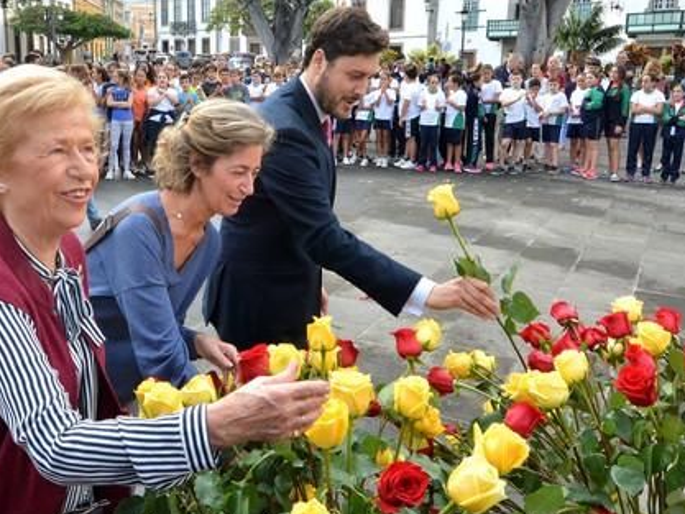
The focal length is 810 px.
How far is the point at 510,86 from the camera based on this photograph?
13269 millimetres

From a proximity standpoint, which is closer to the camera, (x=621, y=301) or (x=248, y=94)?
(x=621, y=301)

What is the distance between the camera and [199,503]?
4.12ft

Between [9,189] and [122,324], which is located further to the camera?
[122,324]

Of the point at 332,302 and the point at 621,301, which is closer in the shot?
the point at 621,301

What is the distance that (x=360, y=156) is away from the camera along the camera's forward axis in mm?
14308

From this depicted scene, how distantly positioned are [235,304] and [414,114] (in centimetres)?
1123

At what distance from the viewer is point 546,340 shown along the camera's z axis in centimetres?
168

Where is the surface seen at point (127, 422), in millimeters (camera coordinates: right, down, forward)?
(-337, 261, 1291)

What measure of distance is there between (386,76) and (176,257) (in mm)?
12438

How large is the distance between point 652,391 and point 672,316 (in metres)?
0.34

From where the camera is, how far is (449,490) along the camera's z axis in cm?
104

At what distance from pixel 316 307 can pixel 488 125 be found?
37.0 feet

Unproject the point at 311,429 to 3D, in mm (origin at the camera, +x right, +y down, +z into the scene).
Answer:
(-45, 247, 1158)

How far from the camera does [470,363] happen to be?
5.28ft

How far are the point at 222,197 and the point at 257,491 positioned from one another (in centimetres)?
108

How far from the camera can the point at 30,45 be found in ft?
242

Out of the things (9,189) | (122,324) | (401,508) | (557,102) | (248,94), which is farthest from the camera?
(248,94)

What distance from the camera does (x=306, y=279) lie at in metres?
2.63

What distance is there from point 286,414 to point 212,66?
49.2ft

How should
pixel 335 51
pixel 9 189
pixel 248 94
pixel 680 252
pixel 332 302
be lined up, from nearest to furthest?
pixel 9 189, pixel 335 51, pixel 332 302, pixel 680 252, pixel 248 94

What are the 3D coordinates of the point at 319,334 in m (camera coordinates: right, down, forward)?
(-0.04, 0.14, 1.47)

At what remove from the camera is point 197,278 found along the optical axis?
7.67ft
